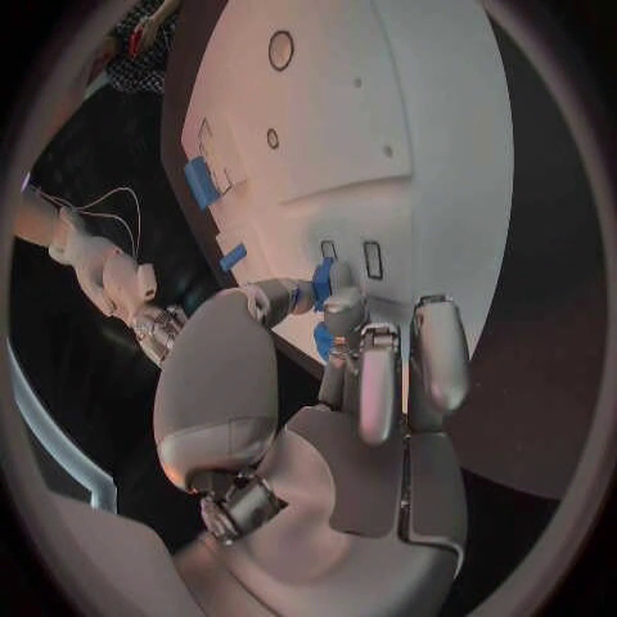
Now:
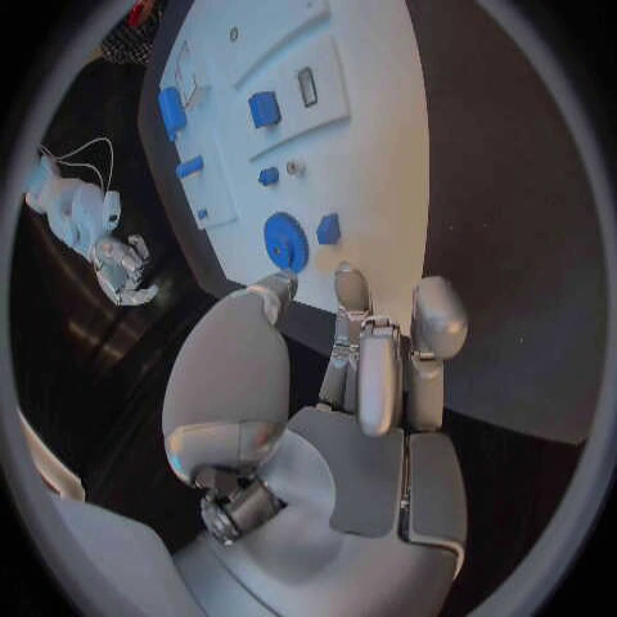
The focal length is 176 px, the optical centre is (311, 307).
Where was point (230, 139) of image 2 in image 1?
[277, 248]
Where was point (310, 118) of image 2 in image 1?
[373, 286]
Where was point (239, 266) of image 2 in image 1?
[284, 330]
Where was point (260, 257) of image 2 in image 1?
[307, 337]
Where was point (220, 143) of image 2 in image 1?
[265, 243]
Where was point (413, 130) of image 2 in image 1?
[467, 330]
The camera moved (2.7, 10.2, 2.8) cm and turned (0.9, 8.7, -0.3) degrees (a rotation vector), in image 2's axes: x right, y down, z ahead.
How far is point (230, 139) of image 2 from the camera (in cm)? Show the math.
Same point in image 1: (277, 248)
Lens distortion: too large to triangulate
Depth ≈ 15.0 cm
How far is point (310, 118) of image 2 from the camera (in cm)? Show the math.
Same point in image 1: (373, 286)
Lens distortion: small
Corrected for the turn = (373, 286) rotated by (-0.9, -8.7, 0.3) degrees = (344, 290)
Parallax in y = 290 - 118 = 172 px
Pixels from centre = 290 - 307 = -17 px
Depth = (focal length · move down - pixels from centre · move ahead) / parallax = (176 · 10.2 - (-17) · 2.8) / 172 = (1795.2 - (-47.6)) / 172 = 1842.8 / 172 = 10.7 cm
